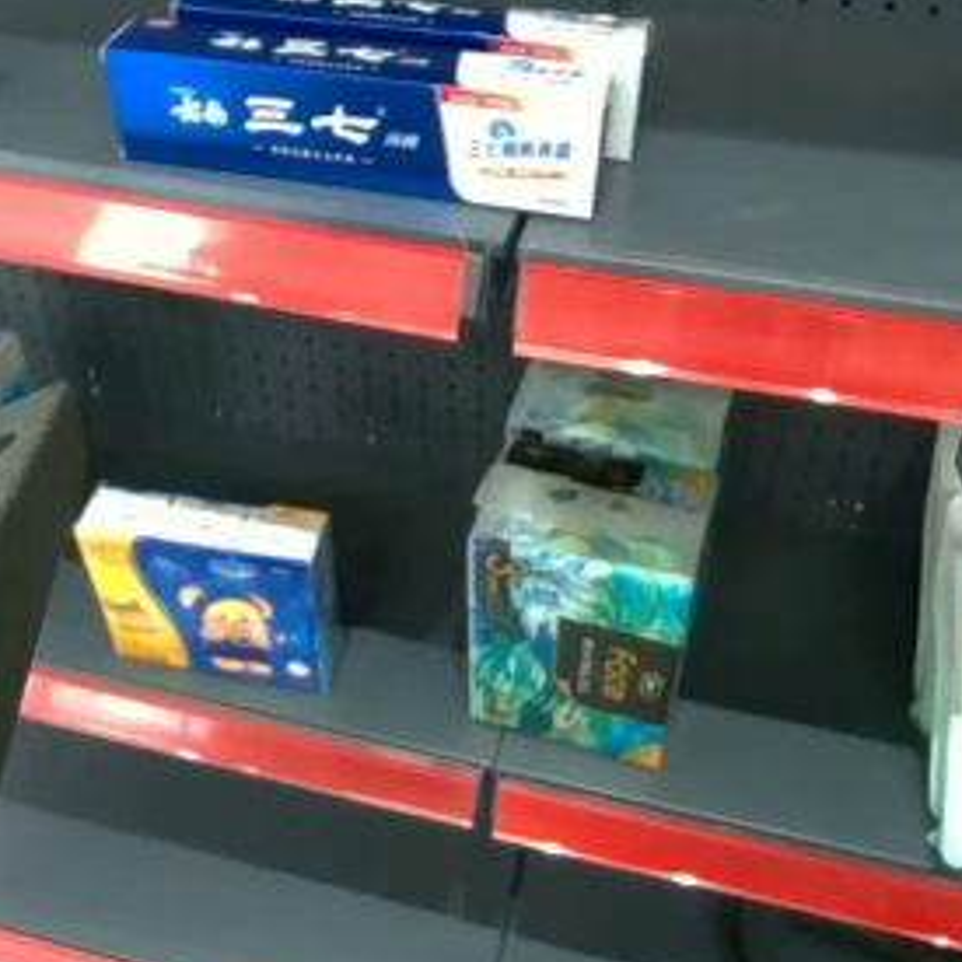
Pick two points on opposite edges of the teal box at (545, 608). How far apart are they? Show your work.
Physical span ≈ 12.9 cm
Edges: (470, 592), (686, 638)
Apparent span = √((686 - 470)² + (638 - 592)²) = 221 px
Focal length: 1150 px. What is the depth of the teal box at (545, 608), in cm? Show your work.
Depth = focal length × physical span / apparent span = 1150 × 12.9 / 221 = 67.1 cm
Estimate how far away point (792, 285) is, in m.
0.47
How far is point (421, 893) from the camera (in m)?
1.07
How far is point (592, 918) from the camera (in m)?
1.06
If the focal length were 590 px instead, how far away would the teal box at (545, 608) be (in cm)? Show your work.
Depth = focal length × physical span / apparent span = 590 × 12.9 / 221 = 34.4 cm
